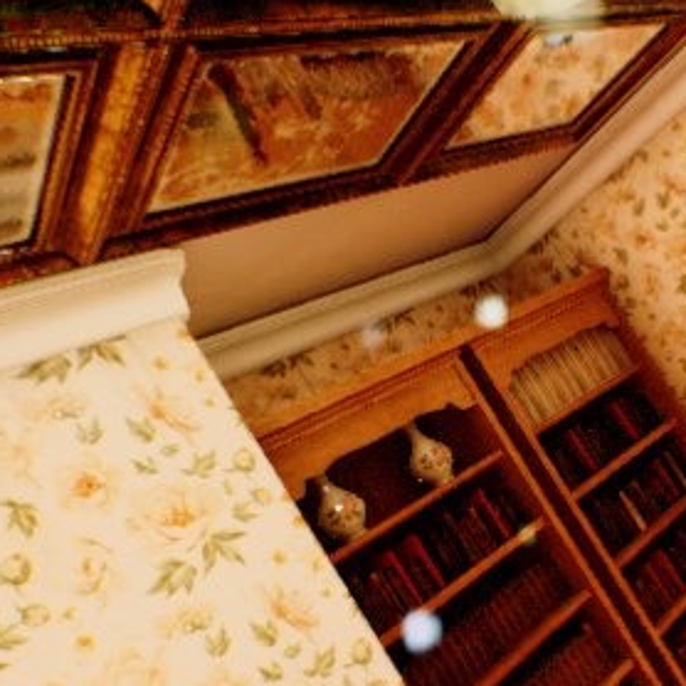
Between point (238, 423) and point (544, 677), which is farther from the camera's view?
point (544, 677)

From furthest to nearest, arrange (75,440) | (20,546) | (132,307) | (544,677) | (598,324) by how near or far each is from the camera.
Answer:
(598,324) > (544,677) > (132,307) > (75,440) > (20,546)

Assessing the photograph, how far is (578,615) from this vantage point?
3.81 metres

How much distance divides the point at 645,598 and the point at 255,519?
7.72 ft

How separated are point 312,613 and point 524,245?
3330 millimetres

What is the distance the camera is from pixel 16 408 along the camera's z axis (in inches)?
105

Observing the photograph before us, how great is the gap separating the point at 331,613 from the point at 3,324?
1.43m

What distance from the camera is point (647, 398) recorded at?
15.5ft

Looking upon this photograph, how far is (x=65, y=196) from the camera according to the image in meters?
2.41

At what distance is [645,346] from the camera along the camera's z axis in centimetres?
485

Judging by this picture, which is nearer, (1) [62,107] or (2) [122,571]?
(1) [62,107]

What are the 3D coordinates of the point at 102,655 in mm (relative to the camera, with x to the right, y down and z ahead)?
(-711, 950, 2402)

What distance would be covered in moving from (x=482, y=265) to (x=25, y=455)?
140 inches

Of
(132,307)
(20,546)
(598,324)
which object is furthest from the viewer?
(598,324)

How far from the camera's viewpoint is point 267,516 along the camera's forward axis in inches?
112

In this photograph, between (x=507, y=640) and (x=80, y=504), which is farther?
(x=507, y=640)

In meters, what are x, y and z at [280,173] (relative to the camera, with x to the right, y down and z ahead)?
(-0.20, -0.58, 3.00)

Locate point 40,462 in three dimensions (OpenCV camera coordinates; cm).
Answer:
(-93, 40, 262)

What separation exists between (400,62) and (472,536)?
82.1 inches

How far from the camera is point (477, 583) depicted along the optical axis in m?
3.89

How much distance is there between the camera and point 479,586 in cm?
389

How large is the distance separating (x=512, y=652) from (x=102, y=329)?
7.23 feet

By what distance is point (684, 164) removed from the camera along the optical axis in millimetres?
4345
